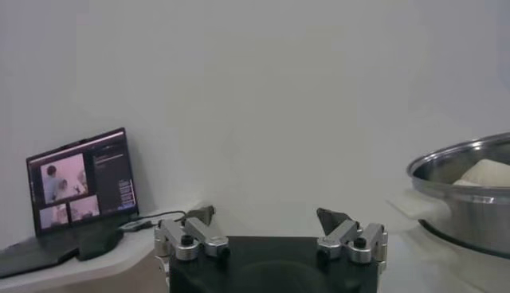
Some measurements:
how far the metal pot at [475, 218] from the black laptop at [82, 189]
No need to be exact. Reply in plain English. Around 91 cm, point to point.
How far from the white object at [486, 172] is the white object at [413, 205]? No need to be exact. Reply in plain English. About 16 cm.
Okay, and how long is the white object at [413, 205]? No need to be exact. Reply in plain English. 7 cm, roughly.
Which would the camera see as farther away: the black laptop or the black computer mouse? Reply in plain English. The farther one is the black laptop.
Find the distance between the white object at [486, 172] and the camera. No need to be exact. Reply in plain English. Maybe 39 cm.
